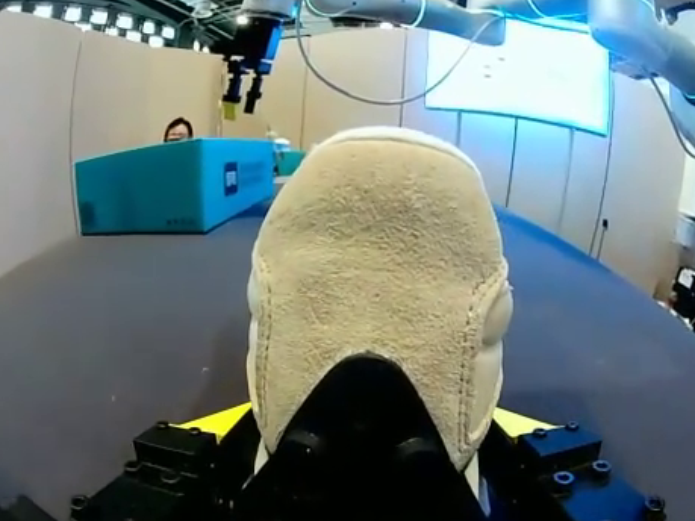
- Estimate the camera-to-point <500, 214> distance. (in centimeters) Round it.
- 73 cm
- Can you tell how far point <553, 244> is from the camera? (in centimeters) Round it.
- 50 cm
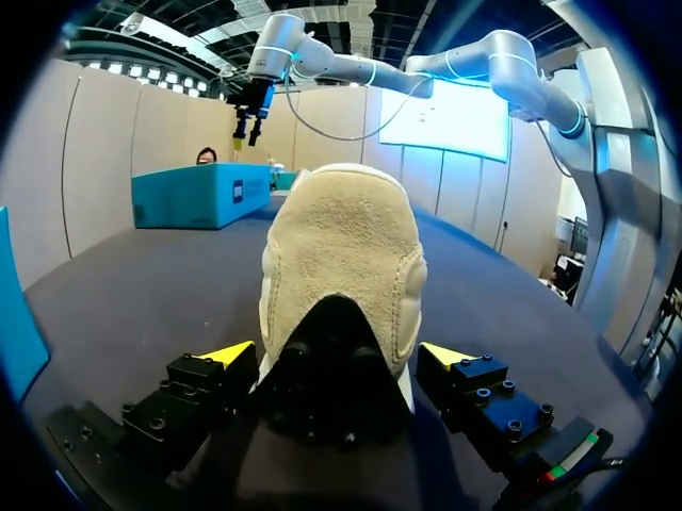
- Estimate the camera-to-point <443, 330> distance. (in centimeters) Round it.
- 18 cm
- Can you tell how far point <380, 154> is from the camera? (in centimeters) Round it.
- 206 cm
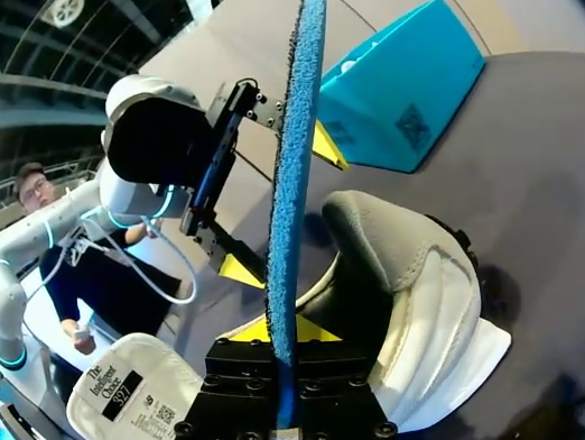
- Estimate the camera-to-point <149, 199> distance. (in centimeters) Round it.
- 30 cm
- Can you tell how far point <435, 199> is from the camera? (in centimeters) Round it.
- 20 cm
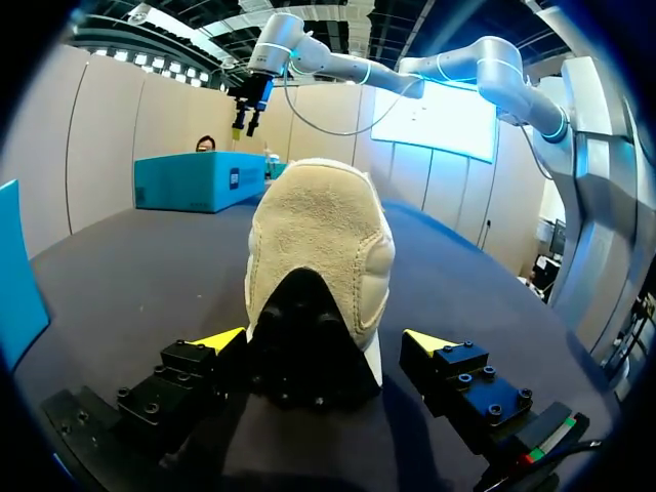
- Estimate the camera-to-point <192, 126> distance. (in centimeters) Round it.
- 189 cm
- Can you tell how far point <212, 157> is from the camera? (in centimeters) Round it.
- 39 cm
